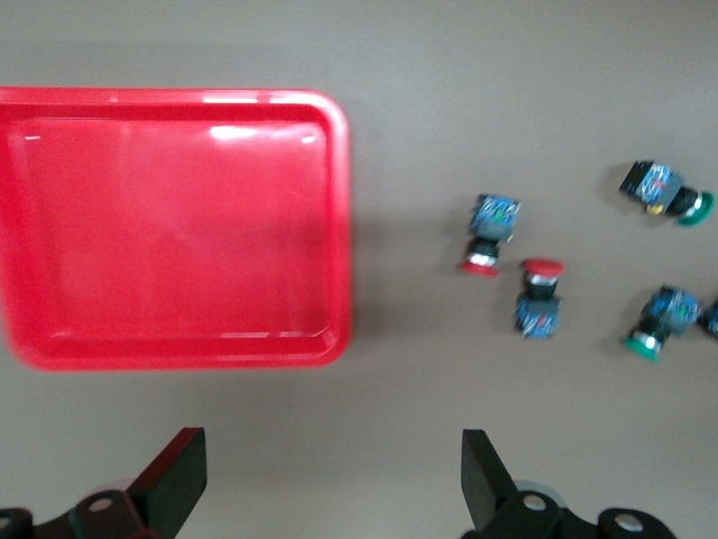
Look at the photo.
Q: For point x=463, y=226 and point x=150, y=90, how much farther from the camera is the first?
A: 73 mm
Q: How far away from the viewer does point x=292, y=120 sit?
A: 408 mm
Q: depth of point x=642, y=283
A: 474 mm
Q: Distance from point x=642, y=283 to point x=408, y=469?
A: 339 mm
